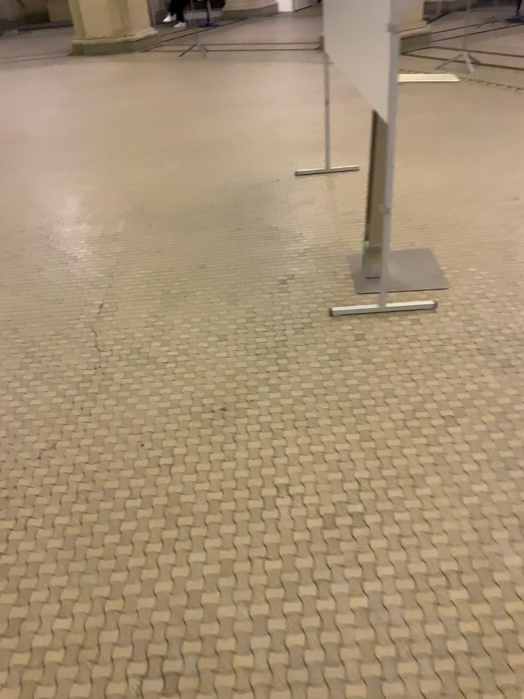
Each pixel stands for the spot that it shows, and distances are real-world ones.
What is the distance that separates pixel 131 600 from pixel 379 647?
0.60 m

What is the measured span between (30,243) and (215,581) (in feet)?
8.37

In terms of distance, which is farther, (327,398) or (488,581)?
(327,398)

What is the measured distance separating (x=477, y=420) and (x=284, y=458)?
63cm

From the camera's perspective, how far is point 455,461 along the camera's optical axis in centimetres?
171

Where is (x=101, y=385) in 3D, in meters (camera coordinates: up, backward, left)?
(-0.16, -2.17, 0.60)

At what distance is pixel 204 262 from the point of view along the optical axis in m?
2.94

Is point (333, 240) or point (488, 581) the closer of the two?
point (488, 581)

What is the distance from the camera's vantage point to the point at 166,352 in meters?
2.31

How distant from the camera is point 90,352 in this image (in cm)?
236

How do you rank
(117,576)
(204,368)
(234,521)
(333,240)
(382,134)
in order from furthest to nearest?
(333,240) > (382,134) > (204,368) > (234,521) > (117,576)

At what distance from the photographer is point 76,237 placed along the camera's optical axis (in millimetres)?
3355

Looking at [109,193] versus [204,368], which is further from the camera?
[109,193]

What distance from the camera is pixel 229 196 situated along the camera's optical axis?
145 inches

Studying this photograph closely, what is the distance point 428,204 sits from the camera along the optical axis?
3.32m

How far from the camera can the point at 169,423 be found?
1.96 m

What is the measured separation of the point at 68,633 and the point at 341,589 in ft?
2.15

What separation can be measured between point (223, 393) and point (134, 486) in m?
0.48

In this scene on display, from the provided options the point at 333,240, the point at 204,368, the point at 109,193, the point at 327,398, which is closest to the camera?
the point at 327,398

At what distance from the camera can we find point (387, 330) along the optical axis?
7.54 ft

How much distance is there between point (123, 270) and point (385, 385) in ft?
5.11

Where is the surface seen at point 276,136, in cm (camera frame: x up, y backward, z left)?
(170, -478, -12)

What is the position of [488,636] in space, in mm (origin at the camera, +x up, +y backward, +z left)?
(-652, -1283, -505)
